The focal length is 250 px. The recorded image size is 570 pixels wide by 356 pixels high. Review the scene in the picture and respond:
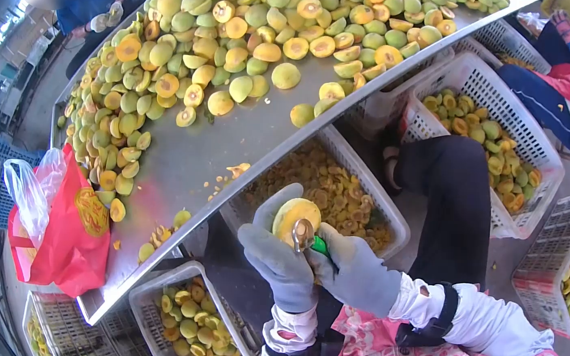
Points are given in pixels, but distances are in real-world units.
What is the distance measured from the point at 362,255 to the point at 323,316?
10.22 inches

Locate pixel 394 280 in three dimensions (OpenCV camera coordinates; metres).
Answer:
(0.128, 0.120, 0.257)

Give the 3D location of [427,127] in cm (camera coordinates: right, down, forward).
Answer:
(39.2, -15.0, 60.4)

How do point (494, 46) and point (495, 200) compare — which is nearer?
point (495, 200)

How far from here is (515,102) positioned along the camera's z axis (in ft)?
1.696

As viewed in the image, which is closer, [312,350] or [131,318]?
[312,350]

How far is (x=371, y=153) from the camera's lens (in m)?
0.892

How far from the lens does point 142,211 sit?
546mm

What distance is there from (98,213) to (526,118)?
1274 millimetres

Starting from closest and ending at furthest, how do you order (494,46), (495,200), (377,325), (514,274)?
1. (377,325)
2. (495,200)
3. (514,274)
4. (494,46)

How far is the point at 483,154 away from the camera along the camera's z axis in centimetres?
32.4

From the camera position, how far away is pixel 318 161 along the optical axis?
79.2 cm

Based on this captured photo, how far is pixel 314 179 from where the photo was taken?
74.4 centimetres

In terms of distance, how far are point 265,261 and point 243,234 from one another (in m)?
0.033

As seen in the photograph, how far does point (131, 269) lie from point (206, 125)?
39.9cm

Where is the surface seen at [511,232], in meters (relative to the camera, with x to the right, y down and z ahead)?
(0.601, 0.129, 0.446)

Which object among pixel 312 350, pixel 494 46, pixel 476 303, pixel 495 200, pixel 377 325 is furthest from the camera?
pixel 494 46

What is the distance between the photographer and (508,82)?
0.512 m

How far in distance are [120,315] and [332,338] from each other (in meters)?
1.012

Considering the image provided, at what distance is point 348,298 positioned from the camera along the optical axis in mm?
250

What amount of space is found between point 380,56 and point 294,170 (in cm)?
45.8

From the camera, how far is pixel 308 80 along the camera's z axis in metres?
0.538

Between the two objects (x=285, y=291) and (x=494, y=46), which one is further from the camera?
(x=494, y=46)
